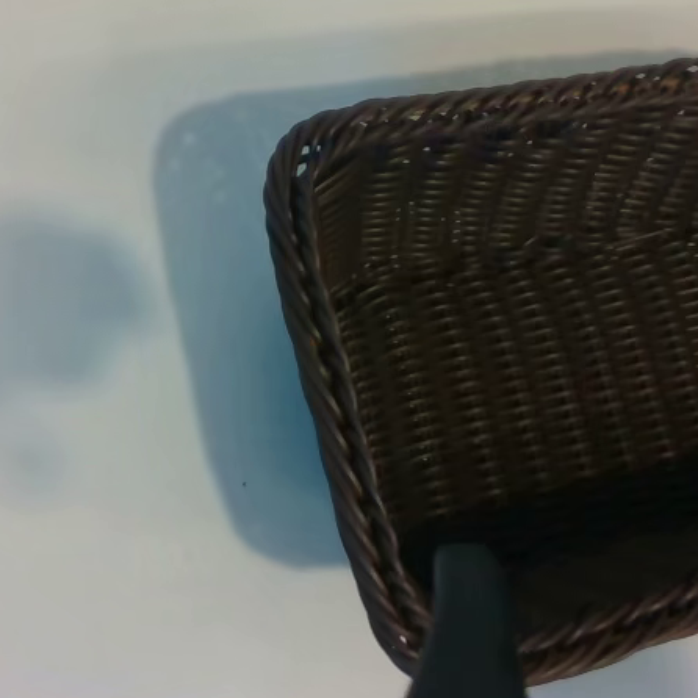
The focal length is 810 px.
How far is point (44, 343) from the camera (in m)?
0.323
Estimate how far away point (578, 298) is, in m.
0.370
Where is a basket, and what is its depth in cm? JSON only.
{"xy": [559, 287], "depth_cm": 36.9}
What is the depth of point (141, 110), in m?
0.359
